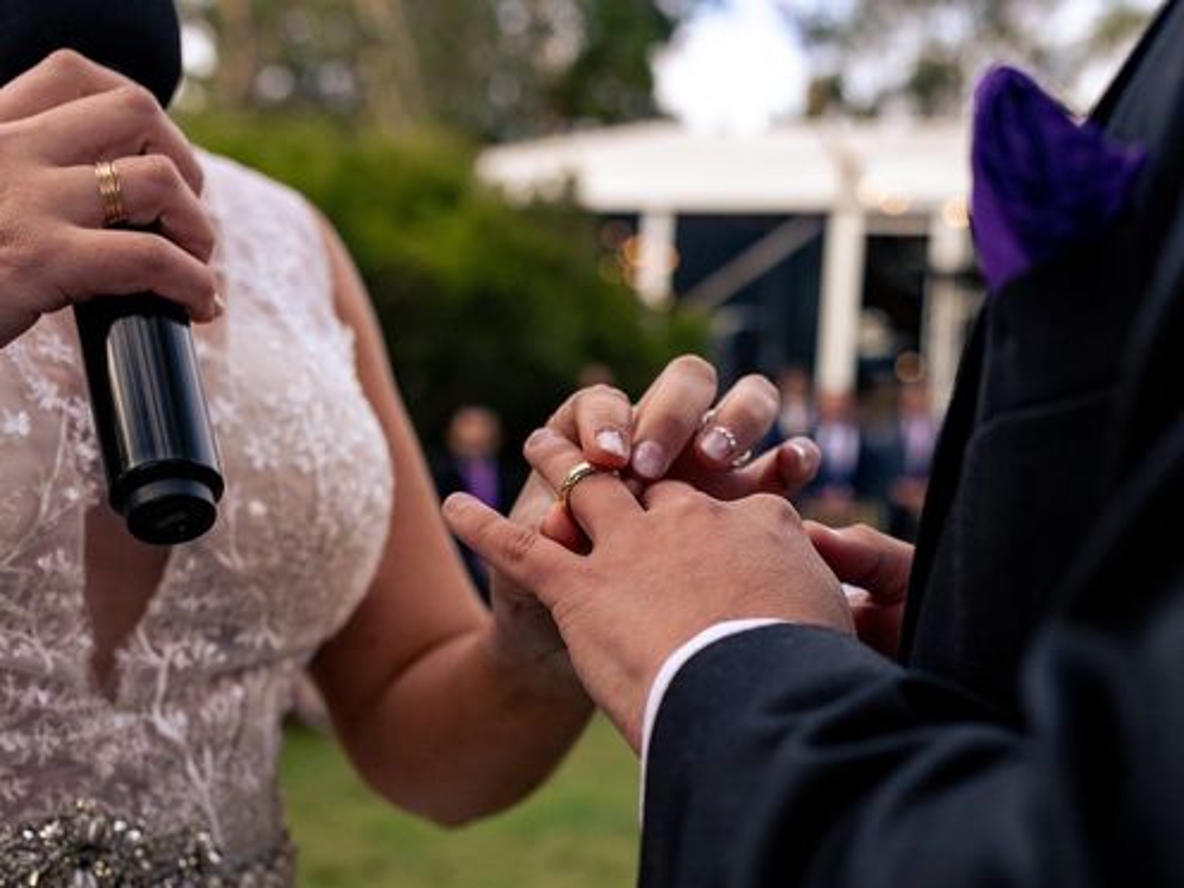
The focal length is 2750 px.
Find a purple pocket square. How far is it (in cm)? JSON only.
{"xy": [1039, 177], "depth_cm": 93.2}
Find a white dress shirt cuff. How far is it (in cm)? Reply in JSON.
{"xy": [676, 667], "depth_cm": 97.1}
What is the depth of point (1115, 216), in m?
0.93
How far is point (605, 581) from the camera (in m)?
1.04
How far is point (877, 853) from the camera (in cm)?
85.5
